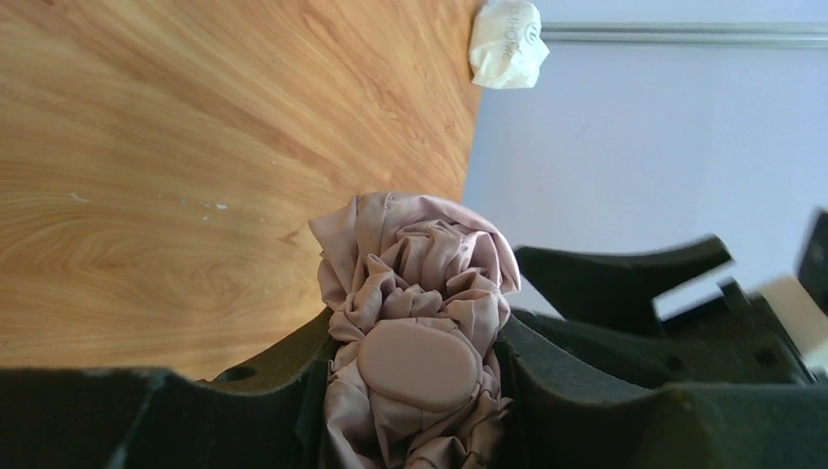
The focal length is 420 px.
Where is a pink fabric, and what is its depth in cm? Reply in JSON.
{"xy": [418, 264], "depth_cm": 10.9}
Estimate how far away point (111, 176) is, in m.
0.19
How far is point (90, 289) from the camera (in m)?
0.19
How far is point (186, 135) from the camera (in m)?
0.22
